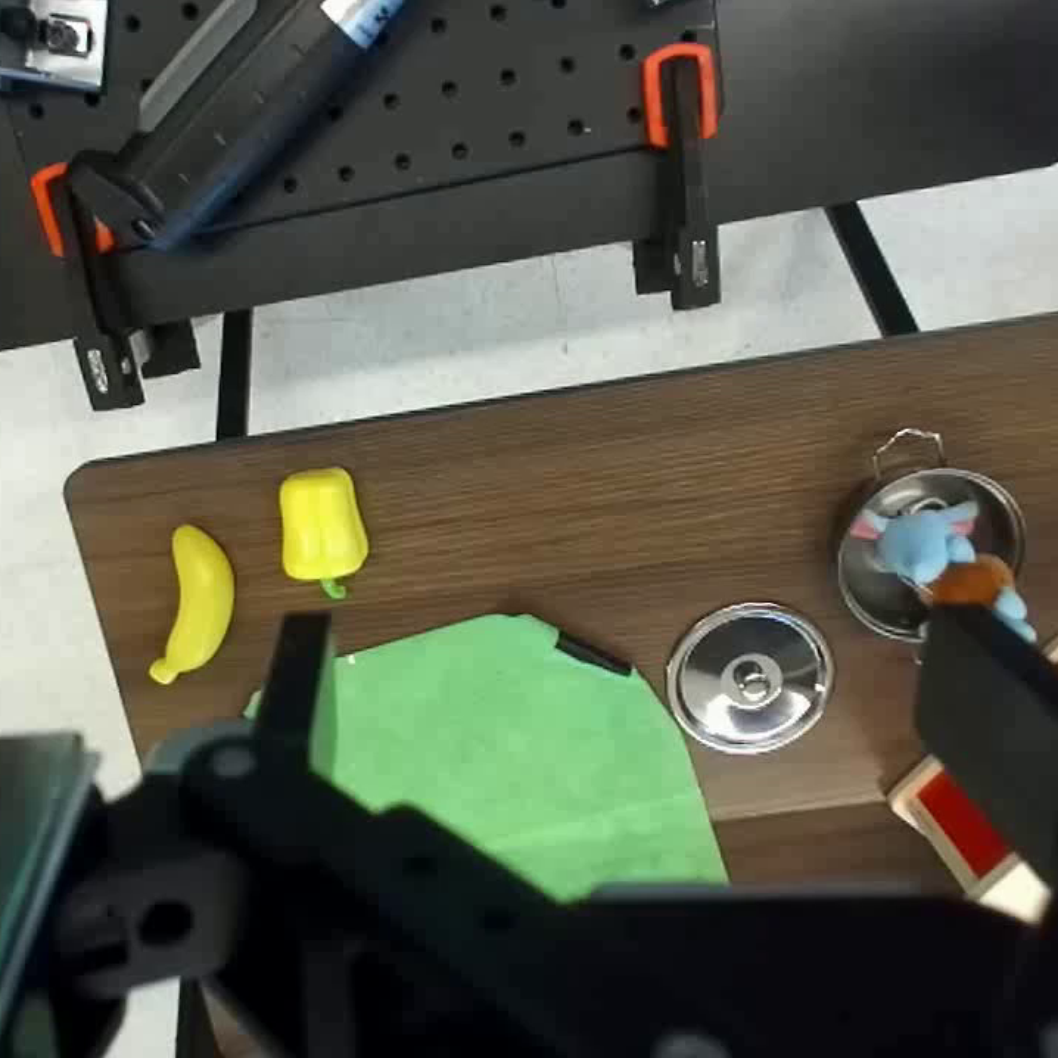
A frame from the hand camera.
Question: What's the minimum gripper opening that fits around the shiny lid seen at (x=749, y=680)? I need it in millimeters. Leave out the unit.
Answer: 96

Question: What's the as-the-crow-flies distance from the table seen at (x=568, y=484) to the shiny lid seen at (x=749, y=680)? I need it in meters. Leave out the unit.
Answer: 0.158

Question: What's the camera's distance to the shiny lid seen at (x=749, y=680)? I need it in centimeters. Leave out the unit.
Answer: 62.7

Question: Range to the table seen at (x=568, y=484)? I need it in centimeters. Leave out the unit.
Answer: 60.0

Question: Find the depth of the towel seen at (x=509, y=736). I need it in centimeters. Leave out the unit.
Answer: 64.1

